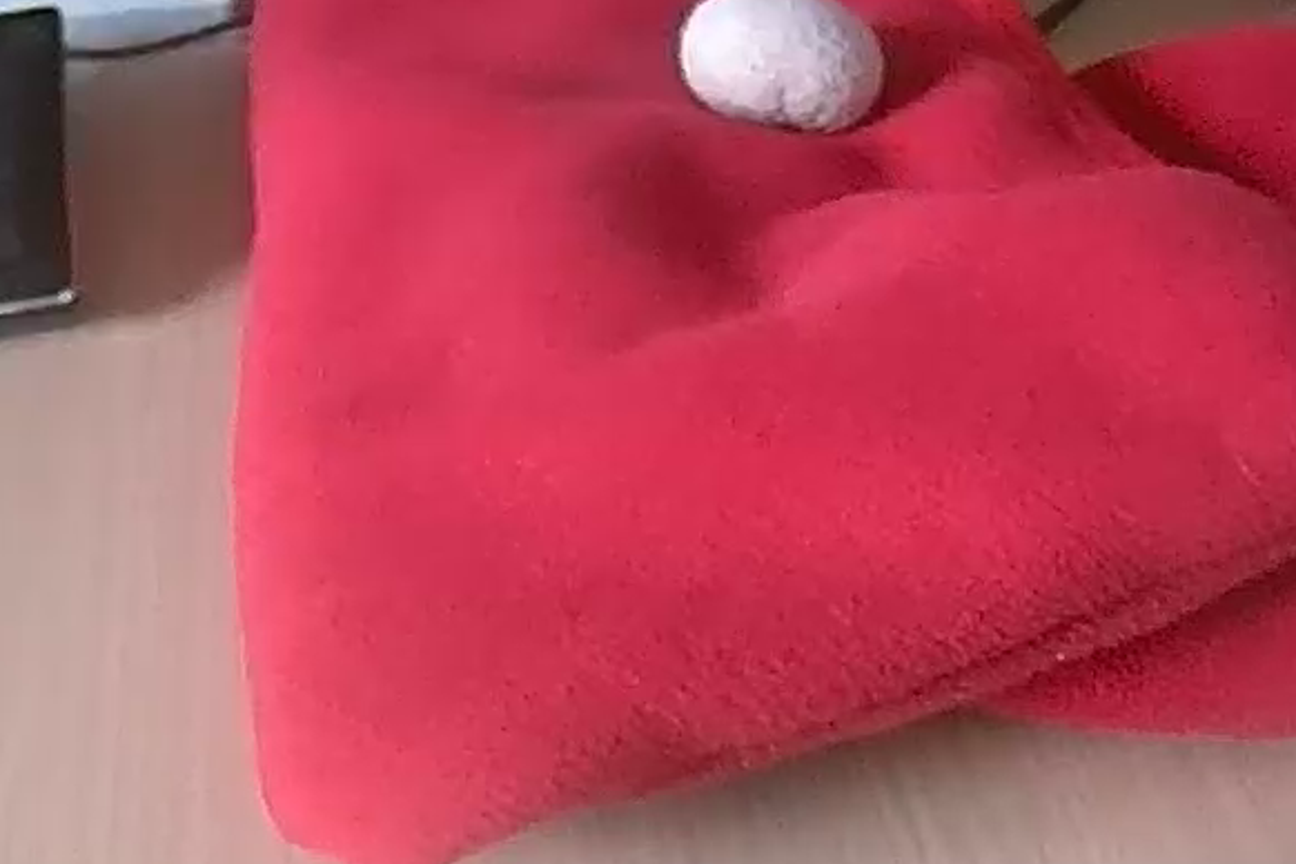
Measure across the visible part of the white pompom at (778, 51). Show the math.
True size ≈ 4.7 cm
Edge pixels: (681, 36), (881, 68)
Size in pixels = √((881 - 681)² + (68 - 36)²) = 203 px
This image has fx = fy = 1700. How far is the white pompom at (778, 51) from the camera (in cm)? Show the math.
Distance from the camera = focal length × true size / size in pixels = 1700 × 4.7 / 203 = 39.4 cm
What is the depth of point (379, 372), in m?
0.30
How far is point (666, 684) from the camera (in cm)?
23.9
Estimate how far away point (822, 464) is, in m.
0.25
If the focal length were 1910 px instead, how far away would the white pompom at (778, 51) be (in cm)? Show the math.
Distance from the camera = focal length × true size / size in pixels = 1910 × 4.7 / 203 = 44.2 cm
